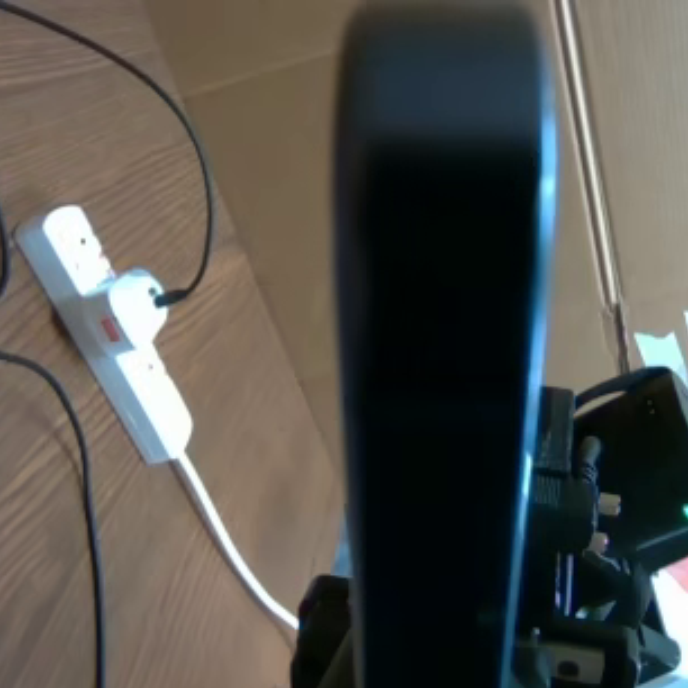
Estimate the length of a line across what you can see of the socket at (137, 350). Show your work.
Real size: about 20.1 cm
Edge pixels: (57, 210), (188, 438)
Size in the image = sqrt((188 - 57)^2 + (438 - 210)^2) = 263 px
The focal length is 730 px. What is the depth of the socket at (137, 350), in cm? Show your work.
Distance = focal length * real size / size in the image = 730 * 20.1 / 263 = 55.8 cm
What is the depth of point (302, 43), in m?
0.81
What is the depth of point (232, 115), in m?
0.85
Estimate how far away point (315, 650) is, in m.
0.21
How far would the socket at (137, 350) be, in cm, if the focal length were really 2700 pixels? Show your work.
Distance = focal length * real size / size in the image = 2700 * 20.1 / 263 = 206.3 cm
